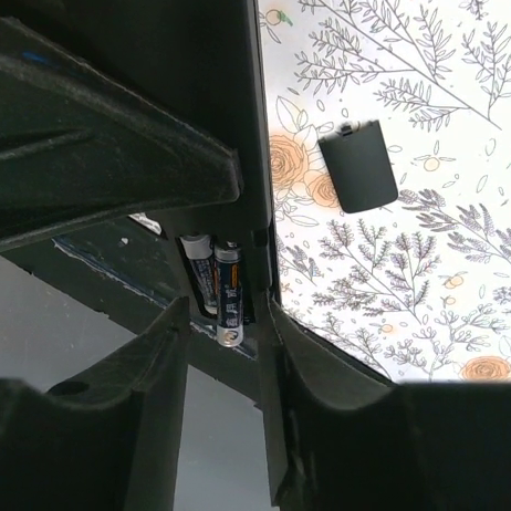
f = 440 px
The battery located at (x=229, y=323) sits 0.9 centimetres from the gripper's fingertips.
